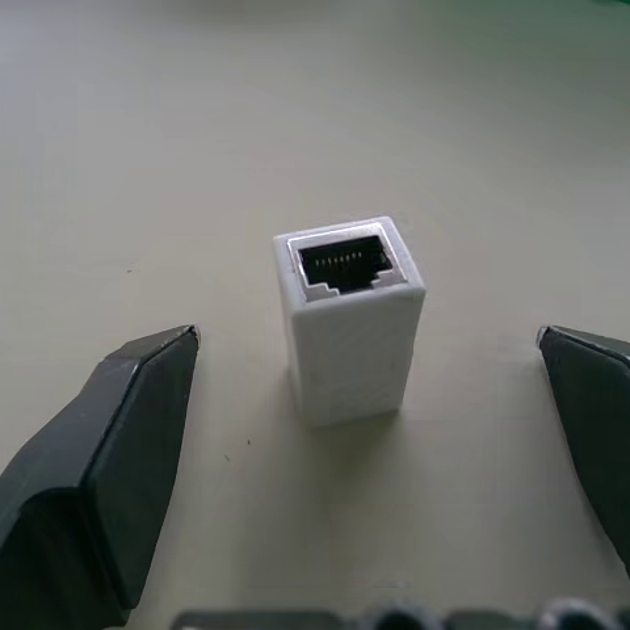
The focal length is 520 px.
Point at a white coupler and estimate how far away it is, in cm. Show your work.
Position in the image: (349, 316)
Endpoints: (286, 330), (420, 311)
Apparent size = √((420 - 286)² + (330 - 311)²) = 135 px
Physical size ≈ 2.1 cm
Depth = focal length × physical size / apparent size = 520 × 2.1 / 135 = 8.1 cm
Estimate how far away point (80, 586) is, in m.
0.062
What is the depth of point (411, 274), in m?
0.078
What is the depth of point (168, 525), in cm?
8.7
